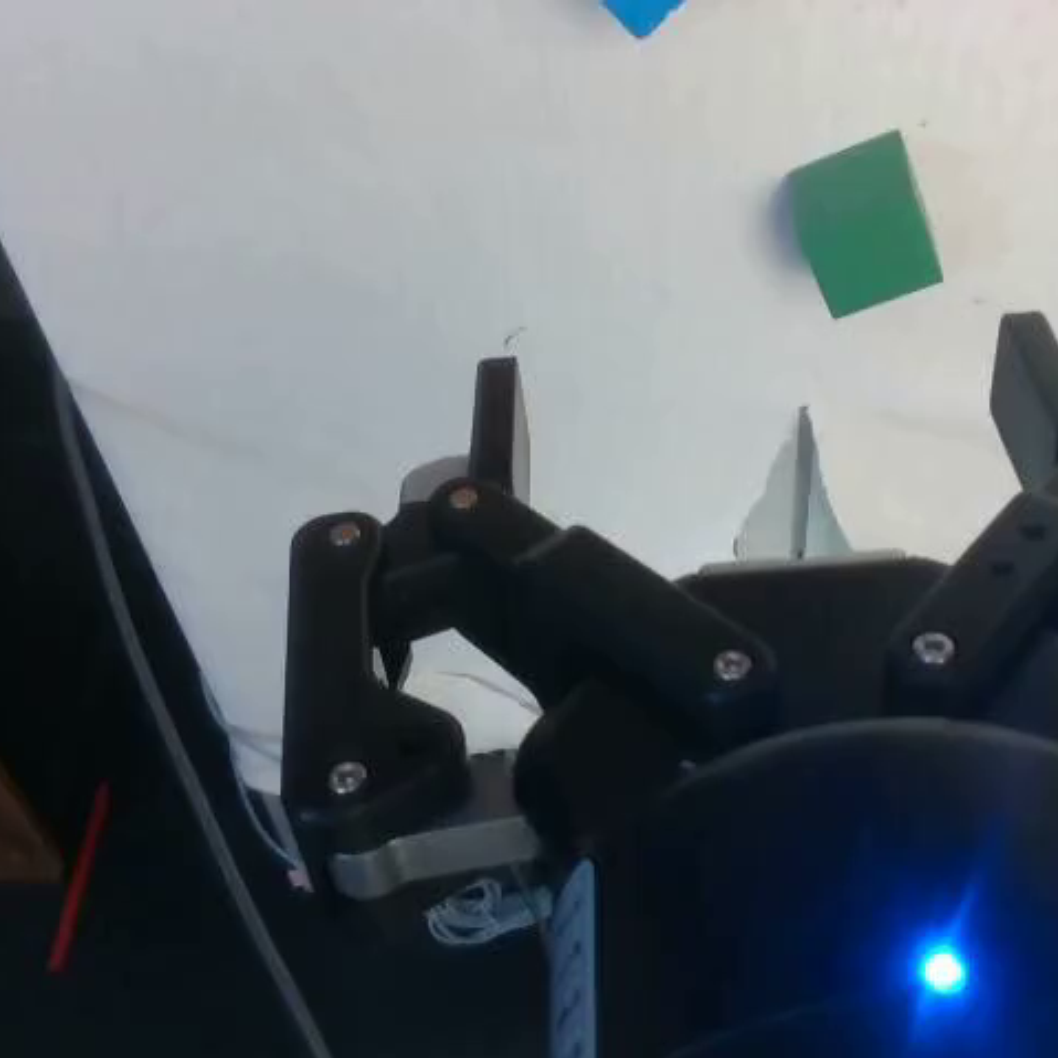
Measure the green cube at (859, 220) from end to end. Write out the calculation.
Real size: about 6.6 cm
Edge pixels: (838, 155), (886, 299)
Size in the image = sqrt((886 - 838)^2 + (299 - 155)^2) = 152 px
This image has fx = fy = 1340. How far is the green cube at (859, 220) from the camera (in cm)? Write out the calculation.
Depth = focal length * real size / size in the image = 1340 * 6.6 / 152 = 58.2 cm
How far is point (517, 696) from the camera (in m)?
0.873
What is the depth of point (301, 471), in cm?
73.8
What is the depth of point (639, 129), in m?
0.580
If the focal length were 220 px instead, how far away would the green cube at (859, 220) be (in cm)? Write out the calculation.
Depth = focal length * real size / size in the image = 220 * 6.6 / 152 = 9.6 cm
